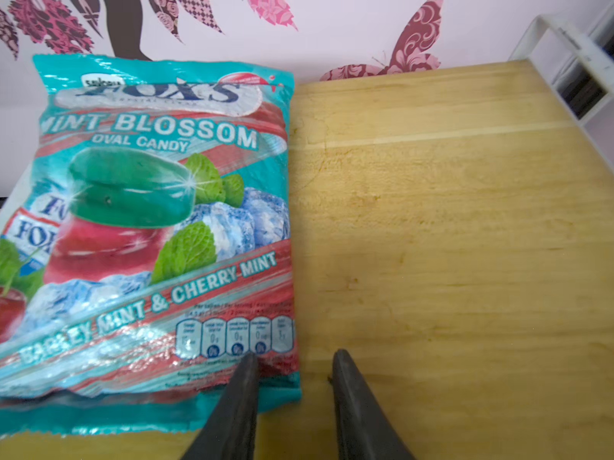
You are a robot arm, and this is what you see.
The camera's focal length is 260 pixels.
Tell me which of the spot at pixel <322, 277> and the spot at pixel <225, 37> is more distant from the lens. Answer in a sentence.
The spot at pixel <225, 37> is the farther one.

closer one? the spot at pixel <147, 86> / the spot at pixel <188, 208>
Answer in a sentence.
That's the spot at pixel <188, 208>.

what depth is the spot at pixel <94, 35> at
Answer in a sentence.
I'd say 0.321m.

